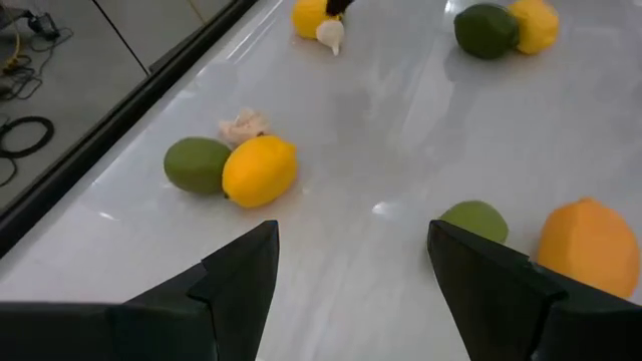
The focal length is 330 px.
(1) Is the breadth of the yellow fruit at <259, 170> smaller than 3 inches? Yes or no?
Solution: yes
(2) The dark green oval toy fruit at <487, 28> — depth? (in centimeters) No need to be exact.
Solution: 35 centimeters
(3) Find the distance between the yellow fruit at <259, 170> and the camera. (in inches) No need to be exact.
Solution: 10 inches
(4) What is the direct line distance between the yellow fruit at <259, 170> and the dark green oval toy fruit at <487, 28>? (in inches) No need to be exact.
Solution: 12 inches
